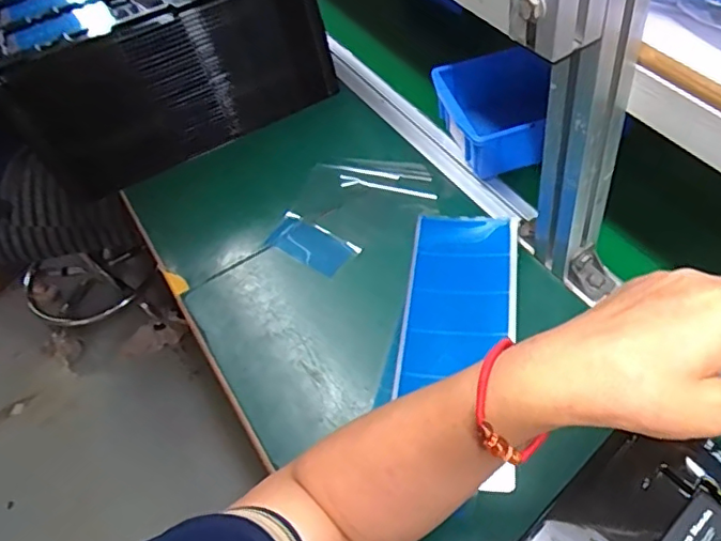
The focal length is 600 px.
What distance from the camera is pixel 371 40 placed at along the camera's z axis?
991mm

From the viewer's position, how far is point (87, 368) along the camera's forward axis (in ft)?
4.941

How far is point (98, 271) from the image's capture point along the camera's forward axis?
150.0 centimetres

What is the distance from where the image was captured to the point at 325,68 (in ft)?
2.403

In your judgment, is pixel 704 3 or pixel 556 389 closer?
pixel 556 389

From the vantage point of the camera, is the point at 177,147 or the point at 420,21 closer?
the point at 177,147

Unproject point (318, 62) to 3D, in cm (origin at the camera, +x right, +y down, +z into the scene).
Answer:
(-5.0, -25.3, 72.2)

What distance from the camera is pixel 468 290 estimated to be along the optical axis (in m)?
0.550

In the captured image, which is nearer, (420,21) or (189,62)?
(189,62)

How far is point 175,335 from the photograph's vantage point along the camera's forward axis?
4.805 feet

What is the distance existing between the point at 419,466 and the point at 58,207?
0.939 meters

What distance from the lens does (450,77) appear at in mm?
653

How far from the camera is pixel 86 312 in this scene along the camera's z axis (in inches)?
58.56

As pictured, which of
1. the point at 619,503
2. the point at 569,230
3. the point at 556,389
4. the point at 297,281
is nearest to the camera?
the point at 556,389

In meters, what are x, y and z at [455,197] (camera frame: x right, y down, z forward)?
(0.102, -0.078, 0.628)

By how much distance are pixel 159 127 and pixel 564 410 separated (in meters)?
0.595

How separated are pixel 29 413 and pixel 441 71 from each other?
1.264 m

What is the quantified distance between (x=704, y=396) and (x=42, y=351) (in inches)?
60.56

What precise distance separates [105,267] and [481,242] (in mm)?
1204

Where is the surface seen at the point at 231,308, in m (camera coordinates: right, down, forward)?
(-0.122, 0.036, 0.587)

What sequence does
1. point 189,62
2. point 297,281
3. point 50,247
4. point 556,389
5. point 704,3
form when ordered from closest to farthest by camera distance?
1. point 556,389
2. point 704,3
3. point 297,281
4. point 189,62
5. point 50,247

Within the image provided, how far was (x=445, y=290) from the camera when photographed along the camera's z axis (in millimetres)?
555

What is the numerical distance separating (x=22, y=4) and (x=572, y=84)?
58.1 cm
